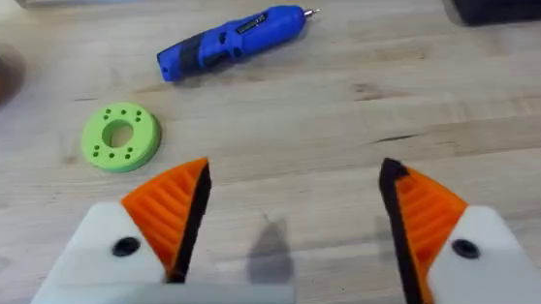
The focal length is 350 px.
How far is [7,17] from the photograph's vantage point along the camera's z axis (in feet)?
1.75

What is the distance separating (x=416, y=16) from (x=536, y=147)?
240mm

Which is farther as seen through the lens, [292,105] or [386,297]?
[292,105]

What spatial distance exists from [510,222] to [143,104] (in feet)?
1.55

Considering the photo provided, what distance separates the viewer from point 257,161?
43.7cm

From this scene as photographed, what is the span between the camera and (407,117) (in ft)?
1.48

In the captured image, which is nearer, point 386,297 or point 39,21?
point 386,297

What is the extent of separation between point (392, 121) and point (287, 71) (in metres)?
0.15

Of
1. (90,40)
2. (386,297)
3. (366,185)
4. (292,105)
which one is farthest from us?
(90,40)

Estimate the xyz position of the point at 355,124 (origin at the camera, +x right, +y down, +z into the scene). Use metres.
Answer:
(0.109, -0.035, 0.449)

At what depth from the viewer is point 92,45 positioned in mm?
511

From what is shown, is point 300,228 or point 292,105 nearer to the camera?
point 300,228

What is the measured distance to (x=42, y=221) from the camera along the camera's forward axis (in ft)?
1.38

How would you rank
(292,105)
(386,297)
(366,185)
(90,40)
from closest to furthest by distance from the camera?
(386,297) < (366,185) < (292,105) < (90,40)

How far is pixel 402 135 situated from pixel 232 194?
225 mm

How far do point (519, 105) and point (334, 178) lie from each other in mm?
267

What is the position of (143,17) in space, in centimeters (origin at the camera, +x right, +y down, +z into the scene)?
(-18.3, -19.5, 52.5)

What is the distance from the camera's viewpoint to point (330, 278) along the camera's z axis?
383 mm

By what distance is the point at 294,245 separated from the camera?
1.306 feet

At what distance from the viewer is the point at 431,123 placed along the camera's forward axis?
0.45 m

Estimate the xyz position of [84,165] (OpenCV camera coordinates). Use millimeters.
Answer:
(-225, 16, 444)

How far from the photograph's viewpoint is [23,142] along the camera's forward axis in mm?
458

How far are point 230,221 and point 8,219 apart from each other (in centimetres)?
25.5
